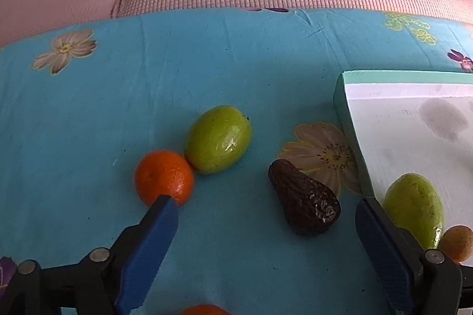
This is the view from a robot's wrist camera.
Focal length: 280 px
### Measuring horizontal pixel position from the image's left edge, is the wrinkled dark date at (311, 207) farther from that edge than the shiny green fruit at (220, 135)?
yes

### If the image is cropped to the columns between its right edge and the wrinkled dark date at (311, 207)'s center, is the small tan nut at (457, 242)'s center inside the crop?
yes

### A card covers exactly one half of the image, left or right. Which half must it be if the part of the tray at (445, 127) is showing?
left

